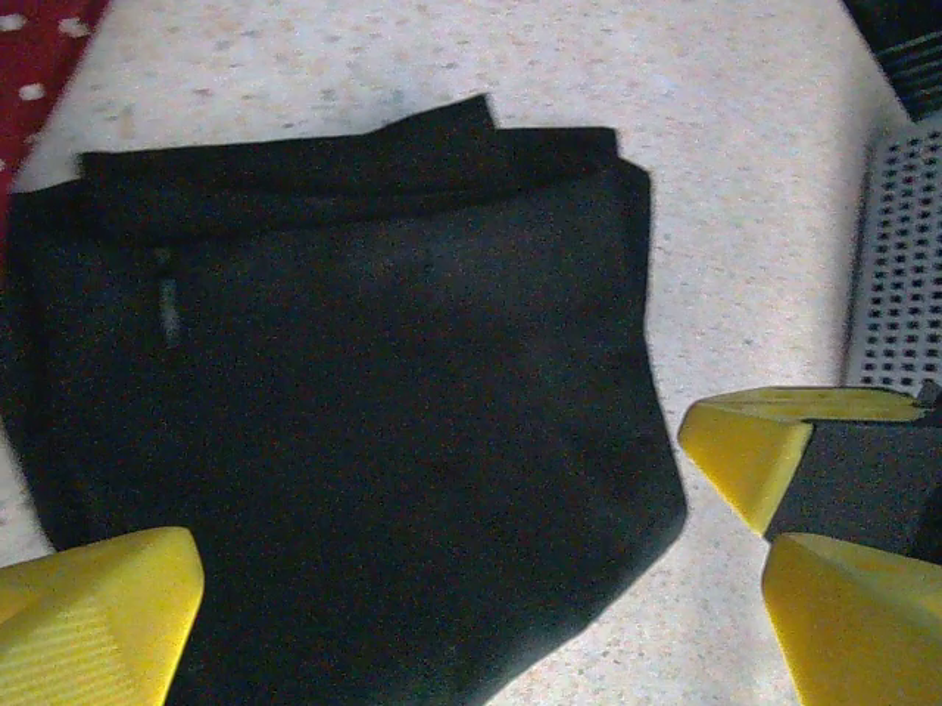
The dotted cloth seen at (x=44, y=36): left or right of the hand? left
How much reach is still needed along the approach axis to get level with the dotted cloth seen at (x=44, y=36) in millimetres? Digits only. 84
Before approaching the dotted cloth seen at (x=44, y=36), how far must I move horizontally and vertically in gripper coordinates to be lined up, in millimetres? left 103, up 78
